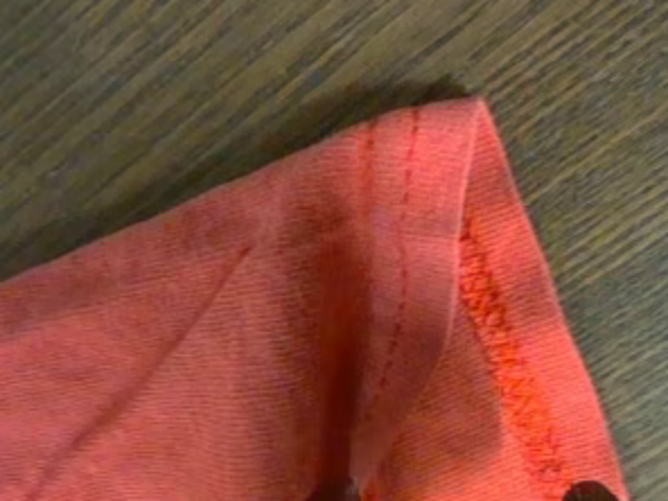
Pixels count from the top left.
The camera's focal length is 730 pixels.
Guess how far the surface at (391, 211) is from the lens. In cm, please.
roughly 10.8 centimeters

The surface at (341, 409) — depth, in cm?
roughly 11.7 centimeters

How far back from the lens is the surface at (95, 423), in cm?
roughly 13.1 centimeters

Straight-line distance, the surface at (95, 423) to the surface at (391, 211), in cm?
roughly 6.3 centimeters

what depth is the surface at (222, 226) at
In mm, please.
roughly 119 millimeters

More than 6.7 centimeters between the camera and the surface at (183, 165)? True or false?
true

